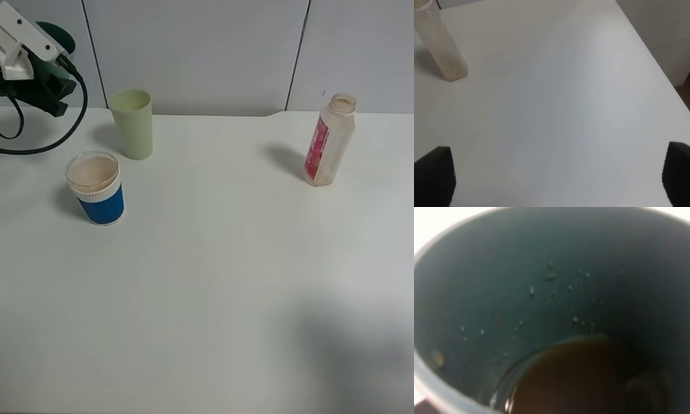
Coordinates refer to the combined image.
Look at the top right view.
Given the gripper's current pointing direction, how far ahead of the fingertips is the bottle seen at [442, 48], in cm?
33.9 cm forward.
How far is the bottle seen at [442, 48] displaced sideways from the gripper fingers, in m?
Estimate: 0.183 m left.
